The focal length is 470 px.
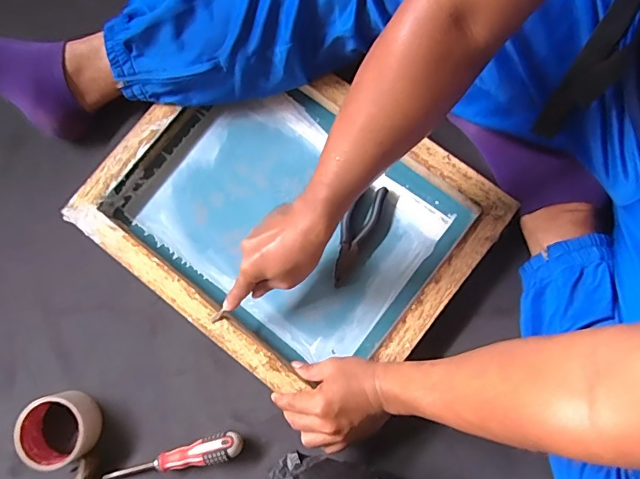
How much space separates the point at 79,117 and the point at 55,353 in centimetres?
31.7

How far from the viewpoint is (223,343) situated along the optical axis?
59.0 cm

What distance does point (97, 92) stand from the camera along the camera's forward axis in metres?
0.616

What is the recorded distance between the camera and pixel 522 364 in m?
0.372

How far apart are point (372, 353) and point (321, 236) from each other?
194 millimetres

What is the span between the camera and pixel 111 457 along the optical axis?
59.7cm

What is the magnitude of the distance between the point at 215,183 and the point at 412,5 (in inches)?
14.58

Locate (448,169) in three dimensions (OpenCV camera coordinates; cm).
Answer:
(16.5, -9.0, 59.9)

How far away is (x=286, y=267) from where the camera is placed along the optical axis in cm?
50.9

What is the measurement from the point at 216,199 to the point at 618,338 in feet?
1.617

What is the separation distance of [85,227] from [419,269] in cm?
44.6

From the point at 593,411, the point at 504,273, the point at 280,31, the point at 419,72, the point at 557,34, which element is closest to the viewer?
the point at 593,411

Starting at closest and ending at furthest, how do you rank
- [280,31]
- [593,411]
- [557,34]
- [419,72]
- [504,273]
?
[593,411], [419,72], [557,34], [280,31], [504,273]

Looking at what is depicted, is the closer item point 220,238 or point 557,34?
point 557,34

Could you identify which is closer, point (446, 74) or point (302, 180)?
point (446, 74)

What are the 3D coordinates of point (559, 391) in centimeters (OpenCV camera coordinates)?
(17.3, 11.0, 33.7)

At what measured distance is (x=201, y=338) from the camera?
0.630 metres

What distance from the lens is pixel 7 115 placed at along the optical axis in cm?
66.2

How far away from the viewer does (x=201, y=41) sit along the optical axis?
546mm

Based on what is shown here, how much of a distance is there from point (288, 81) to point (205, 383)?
411 mm

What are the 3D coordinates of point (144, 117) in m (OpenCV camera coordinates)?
(-0.235, -0.164, 0.622)

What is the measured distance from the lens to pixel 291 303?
62.3 cm

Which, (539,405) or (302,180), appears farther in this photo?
(302,180)
